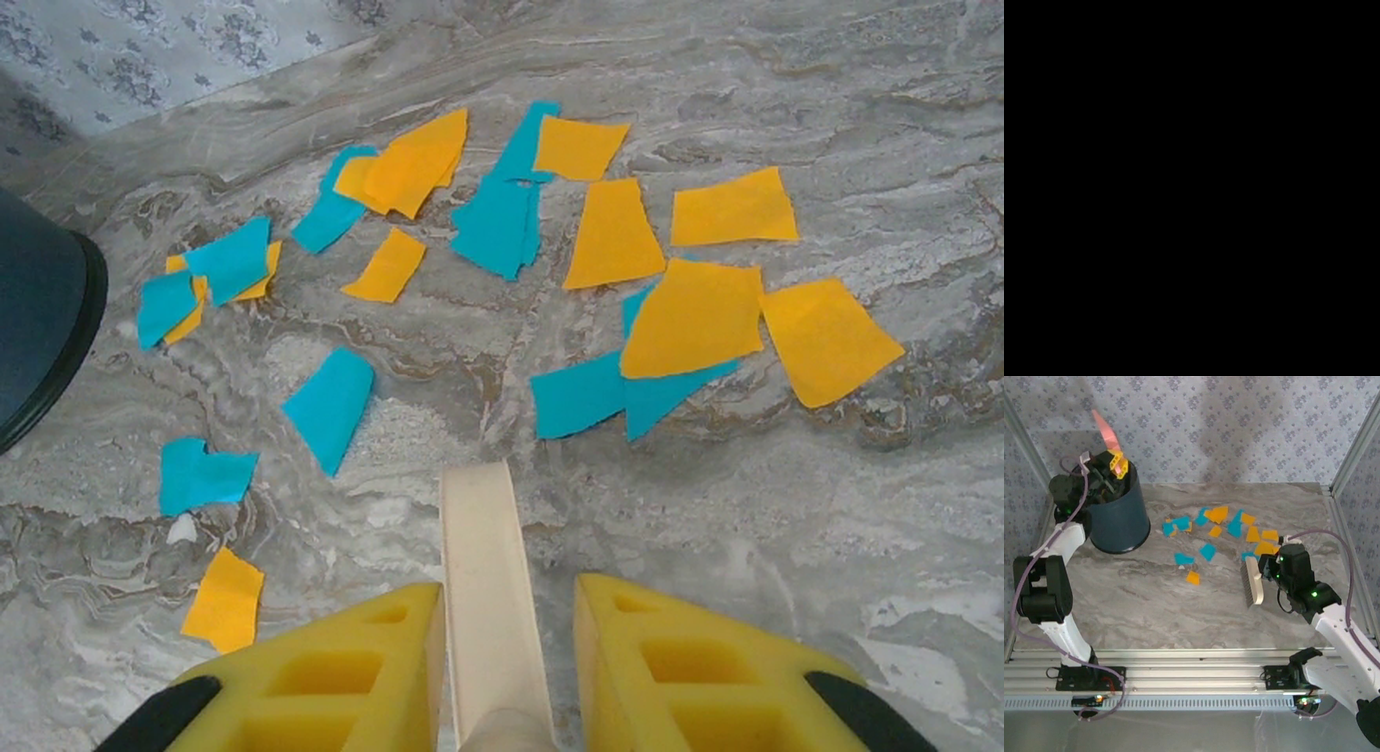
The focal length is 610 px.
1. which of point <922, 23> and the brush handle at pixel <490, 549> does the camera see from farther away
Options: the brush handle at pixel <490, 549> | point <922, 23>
point <922, 23>
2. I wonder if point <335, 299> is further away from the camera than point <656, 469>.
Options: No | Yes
Yes
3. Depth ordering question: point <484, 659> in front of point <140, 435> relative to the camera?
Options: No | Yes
Yes
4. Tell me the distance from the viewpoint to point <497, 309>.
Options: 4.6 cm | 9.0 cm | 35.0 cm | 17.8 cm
35.0 cm
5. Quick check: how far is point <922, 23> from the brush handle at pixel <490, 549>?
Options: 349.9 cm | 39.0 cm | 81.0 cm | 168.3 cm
39.0 cm
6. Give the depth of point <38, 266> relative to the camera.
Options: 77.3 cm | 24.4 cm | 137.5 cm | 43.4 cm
43.4 cm
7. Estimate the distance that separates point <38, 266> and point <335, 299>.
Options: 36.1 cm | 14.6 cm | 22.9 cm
22.9 cm
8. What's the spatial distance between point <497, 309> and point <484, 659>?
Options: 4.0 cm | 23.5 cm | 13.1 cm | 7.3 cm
23.5 cm
